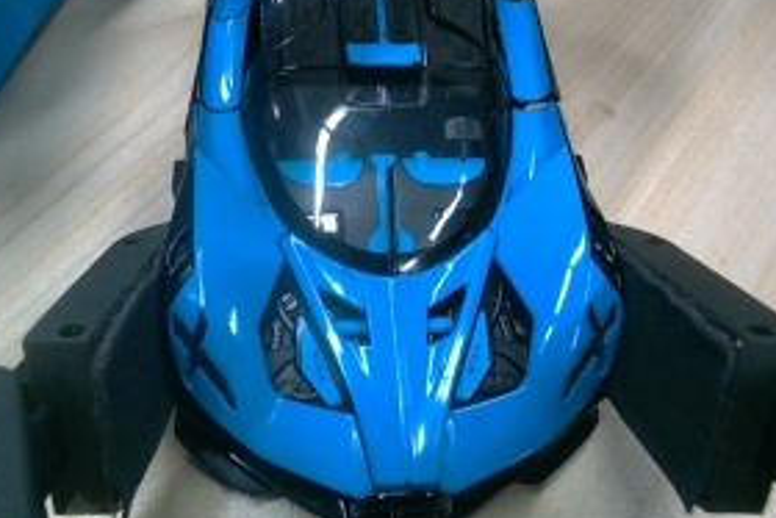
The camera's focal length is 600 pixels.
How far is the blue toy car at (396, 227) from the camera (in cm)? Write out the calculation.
Real size ≈ 6.5 cm
Edge pixels: (177, 198), (616, 258)
Size in pixels = √((616 - 177)² + (258 - 198)²) = 443 px
Distance from the camera = focal length · real size / size in pixels = 600 · 6.5 / 443 = 8.8 cm
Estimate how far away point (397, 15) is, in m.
0.097
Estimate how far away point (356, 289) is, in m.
0.087
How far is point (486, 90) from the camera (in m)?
0.099
